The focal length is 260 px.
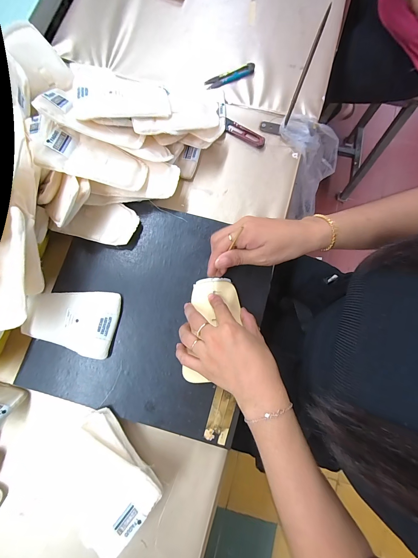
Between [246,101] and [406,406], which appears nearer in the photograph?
[406,406]

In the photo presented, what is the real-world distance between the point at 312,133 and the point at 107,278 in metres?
0.436

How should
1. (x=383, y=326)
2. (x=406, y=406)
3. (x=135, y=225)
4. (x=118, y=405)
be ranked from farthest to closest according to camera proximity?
(x=135, y=225), (x=118, y=405), (x=383, y=326), (x=406, y=406)

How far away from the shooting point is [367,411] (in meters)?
0.192

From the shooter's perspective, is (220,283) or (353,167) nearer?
(220,283)

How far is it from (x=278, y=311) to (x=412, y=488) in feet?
0.994

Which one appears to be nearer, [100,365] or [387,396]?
[387,396]

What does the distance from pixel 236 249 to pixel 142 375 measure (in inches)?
8.42

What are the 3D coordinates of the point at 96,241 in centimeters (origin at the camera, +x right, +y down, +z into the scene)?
(-16.5, -5.4, 37.9)

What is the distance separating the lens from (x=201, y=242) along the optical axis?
39.7 centimetres

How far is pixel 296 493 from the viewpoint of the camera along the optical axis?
254 mm

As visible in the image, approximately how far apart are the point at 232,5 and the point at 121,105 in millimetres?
383

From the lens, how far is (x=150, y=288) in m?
0.385

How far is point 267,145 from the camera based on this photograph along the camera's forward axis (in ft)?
1.498

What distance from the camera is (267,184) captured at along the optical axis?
442mm

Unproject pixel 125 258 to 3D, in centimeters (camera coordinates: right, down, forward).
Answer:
(-12.5, -3.0, 38.7)

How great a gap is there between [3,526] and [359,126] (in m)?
1.608

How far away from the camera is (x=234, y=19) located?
498mm

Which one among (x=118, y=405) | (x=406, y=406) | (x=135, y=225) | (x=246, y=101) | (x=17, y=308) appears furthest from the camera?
(x=246, y=101)

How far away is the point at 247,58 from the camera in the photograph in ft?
1.649

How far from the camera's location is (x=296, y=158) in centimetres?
45.1

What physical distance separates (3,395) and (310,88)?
69.8 centimetres

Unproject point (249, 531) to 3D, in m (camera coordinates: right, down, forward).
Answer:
(0.161, 1.002, 1.030)
